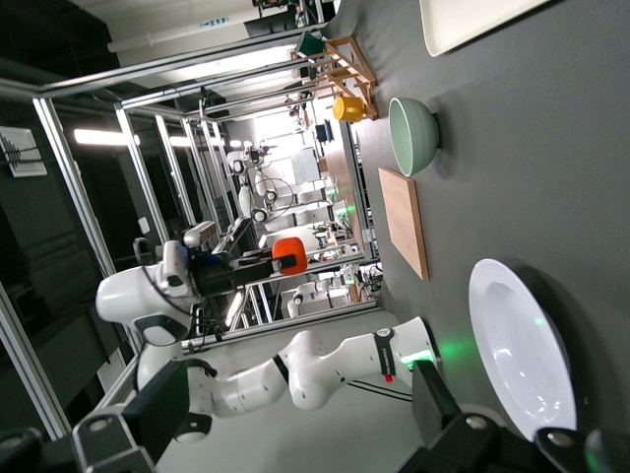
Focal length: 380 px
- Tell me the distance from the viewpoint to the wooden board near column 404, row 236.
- That's 99.9 cm.
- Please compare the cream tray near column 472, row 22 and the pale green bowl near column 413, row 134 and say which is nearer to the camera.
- The cream tray, by the look of it.
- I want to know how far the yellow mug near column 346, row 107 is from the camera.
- Looks like 105.8 cm.
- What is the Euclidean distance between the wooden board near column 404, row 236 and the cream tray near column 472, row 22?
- roughly 62.5 cm
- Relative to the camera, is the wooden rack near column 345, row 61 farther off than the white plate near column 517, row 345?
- yes
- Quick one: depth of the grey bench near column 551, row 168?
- The grey bench near column 551, row 168 sits about 34.8 cm away.
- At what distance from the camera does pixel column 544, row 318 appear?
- I'd say 34.9 cm.
